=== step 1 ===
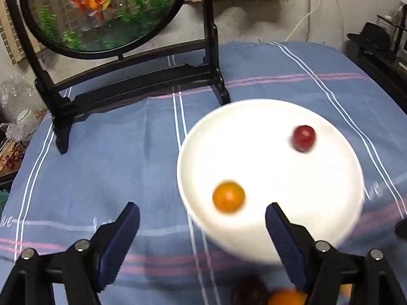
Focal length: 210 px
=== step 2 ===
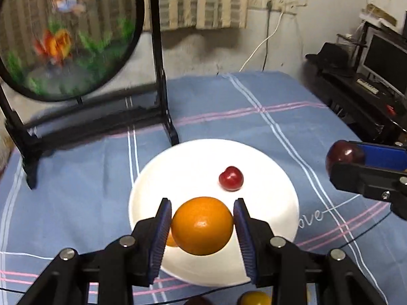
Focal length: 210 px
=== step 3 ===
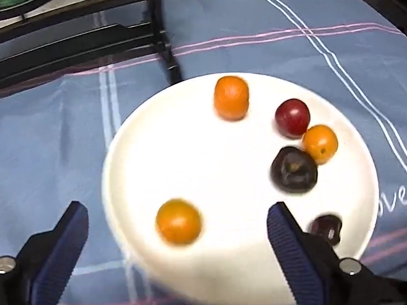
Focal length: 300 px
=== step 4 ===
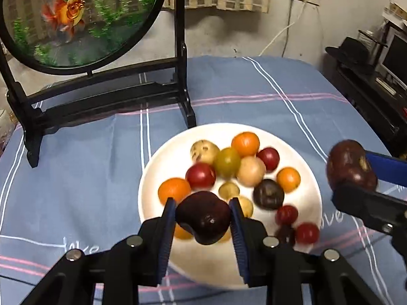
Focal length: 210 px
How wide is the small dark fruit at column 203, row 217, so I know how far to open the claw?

3.1 cm.

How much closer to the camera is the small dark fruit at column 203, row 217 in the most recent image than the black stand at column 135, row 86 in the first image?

27.3 cm.

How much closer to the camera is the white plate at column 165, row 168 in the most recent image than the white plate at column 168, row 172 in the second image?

4.9 cm.

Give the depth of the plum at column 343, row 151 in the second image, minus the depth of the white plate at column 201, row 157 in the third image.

-19.8 cm.

